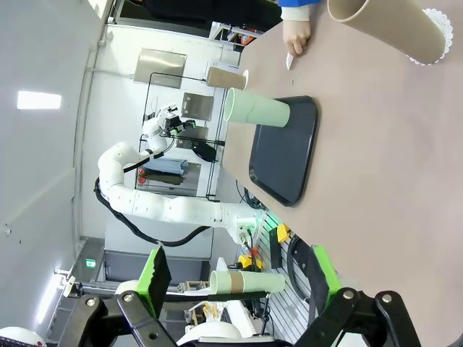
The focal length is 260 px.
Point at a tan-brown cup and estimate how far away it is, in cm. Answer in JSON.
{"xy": [399, 23], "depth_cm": 20.7}
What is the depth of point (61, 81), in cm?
263.3
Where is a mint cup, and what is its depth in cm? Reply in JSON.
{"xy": [244, 106], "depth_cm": 60.9}
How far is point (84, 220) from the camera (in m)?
4.223
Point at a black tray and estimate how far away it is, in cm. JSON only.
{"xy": [282, 150], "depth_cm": 68.6}
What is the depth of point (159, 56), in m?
3.857
